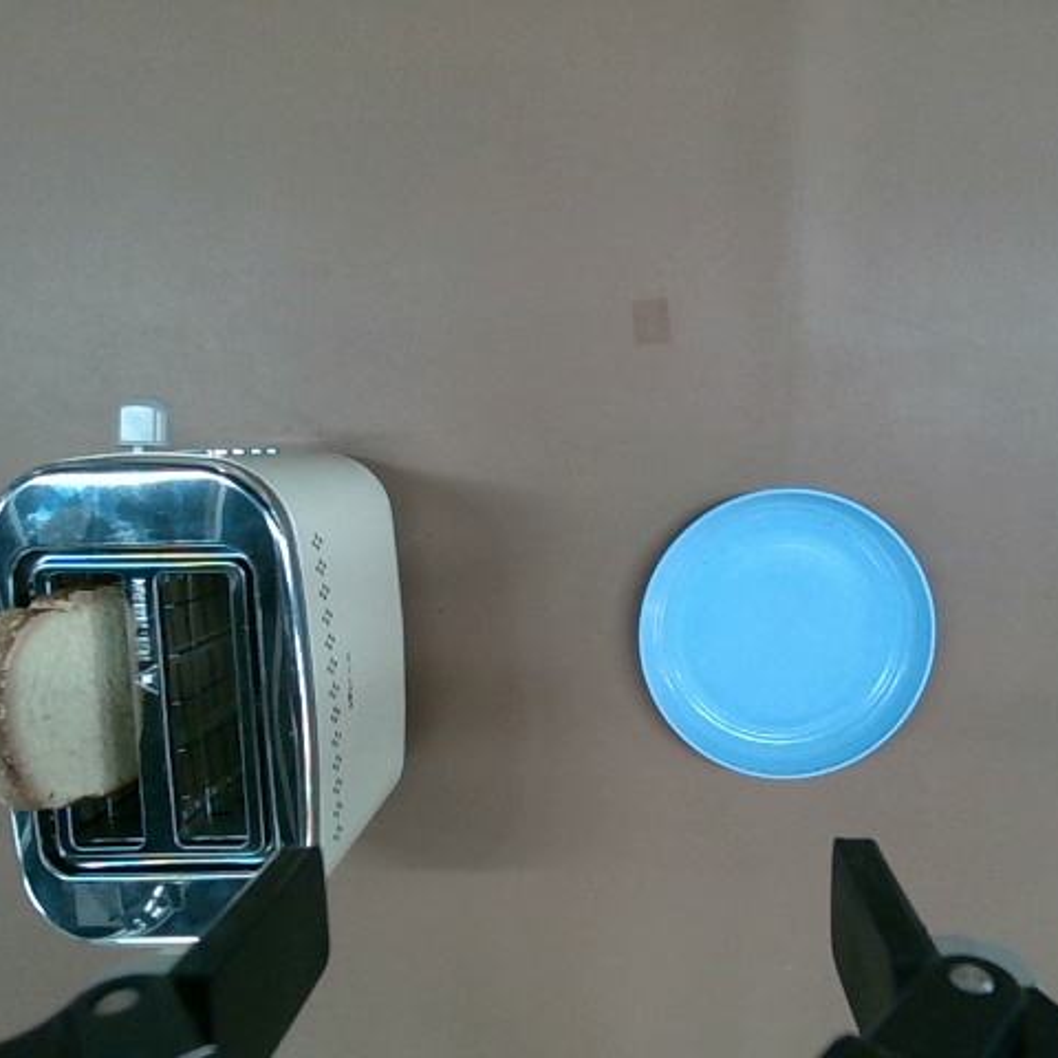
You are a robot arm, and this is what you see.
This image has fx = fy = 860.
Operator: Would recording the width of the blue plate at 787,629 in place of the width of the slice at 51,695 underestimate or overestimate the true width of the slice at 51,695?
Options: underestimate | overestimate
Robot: overestimate
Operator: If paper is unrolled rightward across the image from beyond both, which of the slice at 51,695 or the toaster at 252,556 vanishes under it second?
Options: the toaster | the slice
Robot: the toaster
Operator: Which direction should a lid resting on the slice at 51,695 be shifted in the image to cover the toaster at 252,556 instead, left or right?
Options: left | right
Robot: right
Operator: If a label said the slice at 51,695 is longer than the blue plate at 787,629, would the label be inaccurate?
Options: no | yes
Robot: yes
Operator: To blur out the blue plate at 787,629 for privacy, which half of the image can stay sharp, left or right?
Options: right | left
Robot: left
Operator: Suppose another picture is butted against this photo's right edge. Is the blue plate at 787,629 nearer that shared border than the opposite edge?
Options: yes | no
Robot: yes
